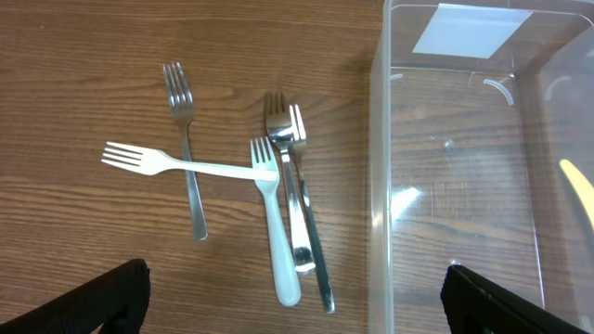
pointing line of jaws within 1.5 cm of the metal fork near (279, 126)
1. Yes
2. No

2

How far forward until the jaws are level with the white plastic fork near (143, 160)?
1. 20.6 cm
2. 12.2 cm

1

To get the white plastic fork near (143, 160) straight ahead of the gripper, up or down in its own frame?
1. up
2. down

2

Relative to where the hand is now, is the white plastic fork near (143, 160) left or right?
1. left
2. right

1

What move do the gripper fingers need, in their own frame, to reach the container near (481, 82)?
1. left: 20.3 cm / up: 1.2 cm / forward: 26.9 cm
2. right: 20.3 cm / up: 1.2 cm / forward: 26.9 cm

2

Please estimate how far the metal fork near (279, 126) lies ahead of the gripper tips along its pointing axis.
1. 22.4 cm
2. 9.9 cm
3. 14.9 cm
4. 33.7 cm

1

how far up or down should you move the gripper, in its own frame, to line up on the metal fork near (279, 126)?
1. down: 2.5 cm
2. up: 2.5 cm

1

